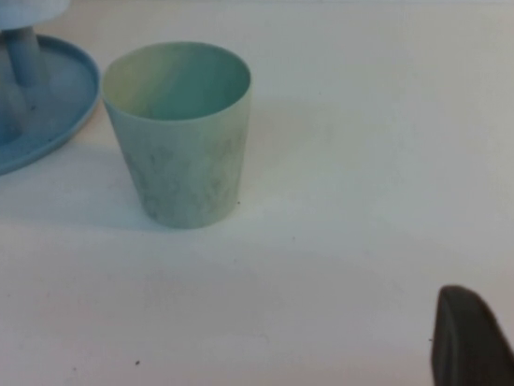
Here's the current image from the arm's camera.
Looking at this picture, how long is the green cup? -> Around 0.105m
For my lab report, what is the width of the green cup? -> Around 0.068m
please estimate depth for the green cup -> Around 0.336m
